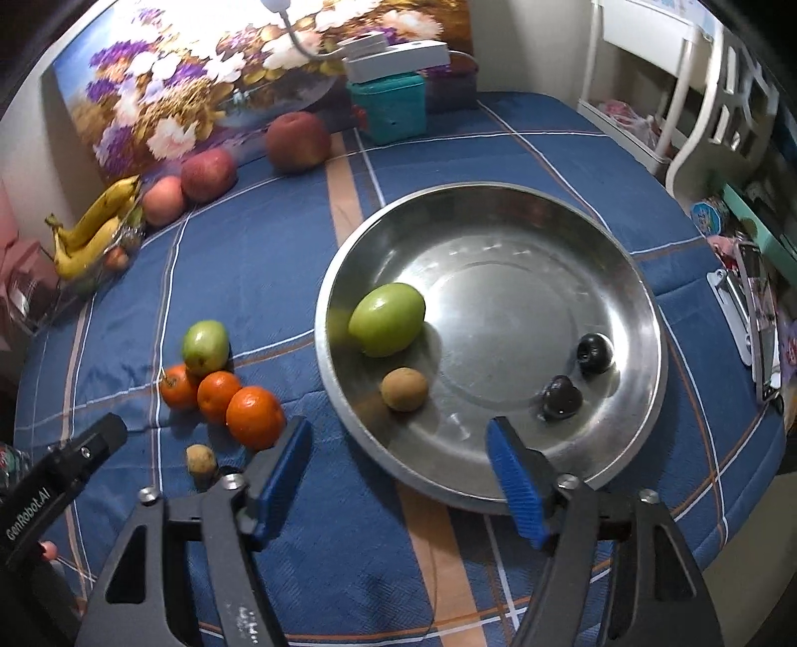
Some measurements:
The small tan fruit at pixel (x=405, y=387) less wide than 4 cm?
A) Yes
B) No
A) Yes
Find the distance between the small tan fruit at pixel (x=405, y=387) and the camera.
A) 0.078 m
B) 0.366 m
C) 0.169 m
C) 0.169 m
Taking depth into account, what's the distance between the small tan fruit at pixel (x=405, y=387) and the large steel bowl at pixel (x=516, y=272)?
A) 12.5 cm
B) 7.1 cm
A) 12.5 cm
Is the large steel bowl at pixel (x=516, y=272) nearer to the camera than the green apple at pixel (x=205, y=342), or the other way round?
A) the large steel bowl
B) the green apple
B) the green apple
